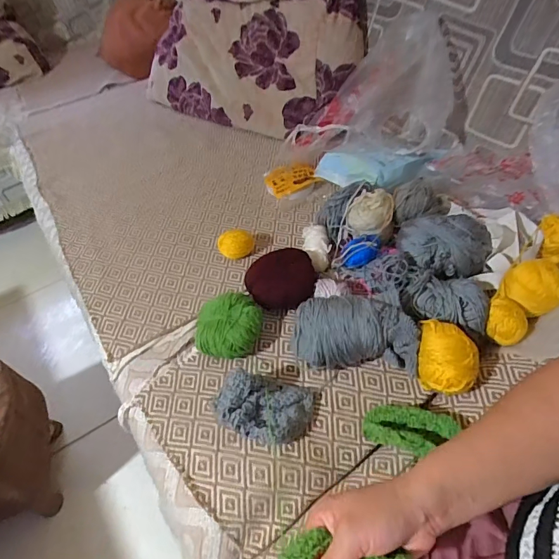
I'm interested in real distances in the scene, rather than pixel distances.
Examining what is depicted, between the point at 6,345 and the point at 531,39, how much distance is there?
56.11 inches

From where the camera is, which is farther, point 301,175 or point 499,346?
point 301,175

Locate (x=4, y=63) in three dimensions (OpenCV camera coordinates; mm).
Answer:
(-939, -736, 1400)

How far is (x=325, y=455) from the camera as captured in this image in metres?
0.488

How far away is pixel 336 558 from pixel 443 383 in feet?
0.869

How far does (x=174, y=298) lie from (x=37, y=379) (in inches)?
25.43

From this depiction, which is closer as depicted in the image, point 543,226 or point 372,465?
point 372,465

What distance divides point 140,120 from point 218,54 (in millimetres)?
268

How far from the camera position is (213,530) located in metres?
0.454

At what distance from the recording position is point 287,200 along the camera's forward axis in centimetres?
81.3

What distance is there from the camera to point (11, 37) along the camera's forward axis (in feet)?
4.671

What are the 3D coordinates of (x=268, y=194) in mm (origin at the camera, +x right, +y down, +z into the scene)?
(-23, -175, 841)

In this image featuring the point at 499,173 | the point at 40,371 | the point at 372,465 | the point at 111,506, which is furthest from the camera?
the point at 40,371

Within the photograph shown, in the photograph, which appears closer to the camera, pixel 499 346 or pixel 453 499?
pixel 453 499

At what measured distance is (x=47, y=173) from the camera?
3.081 feet

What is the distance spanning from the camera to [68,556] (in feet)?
2.441

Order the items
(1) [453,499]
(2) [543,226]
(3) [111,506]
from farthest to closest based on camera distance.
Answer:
1. (3) [111,506]
2. (2) [543,226]
3. (1) [453,499]

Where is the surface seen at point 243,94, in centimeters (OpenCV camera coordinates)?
(-8.6, -44.4, 98.6)

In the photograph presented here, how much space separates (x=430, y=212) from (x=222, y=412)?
1.439ft

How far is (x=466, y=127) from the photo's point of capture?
32.03 inches

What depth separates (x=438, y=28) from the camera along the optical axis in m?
0.831

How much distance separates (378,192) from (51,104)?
1281 millimetres

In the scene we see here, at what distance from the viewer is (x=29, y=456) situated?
2.517 ft
